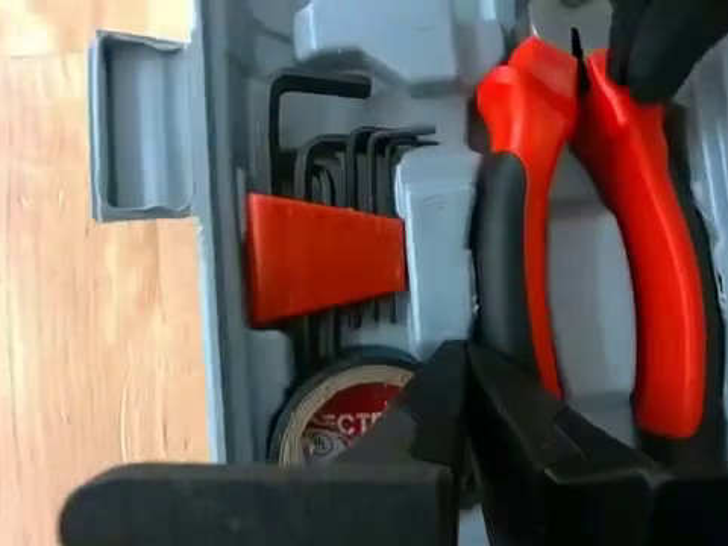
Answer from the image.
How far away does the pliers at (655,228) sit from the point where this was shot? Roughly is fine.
Estimated at 0.10 m.
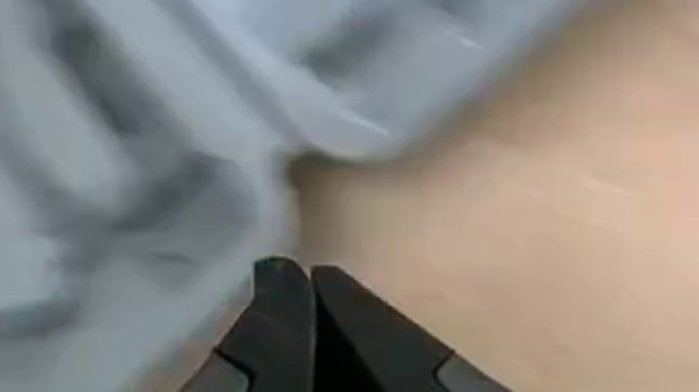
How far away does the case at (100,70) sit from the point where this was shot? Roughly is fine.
Estimated at 0.16 m.
